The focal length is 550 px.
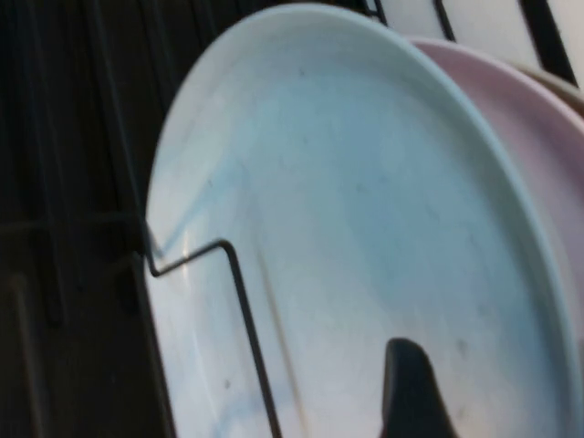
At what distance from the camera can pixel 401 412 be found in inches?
3.33

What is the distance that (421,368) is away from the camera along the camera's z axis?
0.325 feet

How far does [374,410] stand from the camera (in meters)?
0.171

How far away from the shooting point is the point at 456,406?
14.4cm

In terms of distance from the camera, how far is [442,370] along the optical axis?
147 millimetres

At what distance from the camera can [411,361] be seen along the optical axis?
0.101 m
